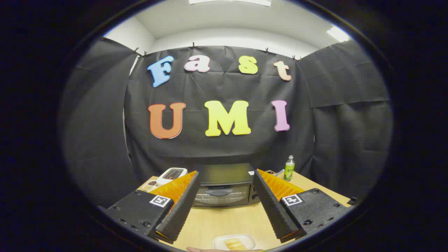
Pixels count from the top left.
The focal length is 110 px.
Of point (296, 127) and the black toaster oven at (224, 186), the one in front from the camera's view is the black toaster oven at (224, 186).
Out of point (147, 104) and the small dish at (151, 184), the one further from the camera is point (147, 104).
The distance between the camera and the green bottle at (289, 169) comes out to 0.587 metres.
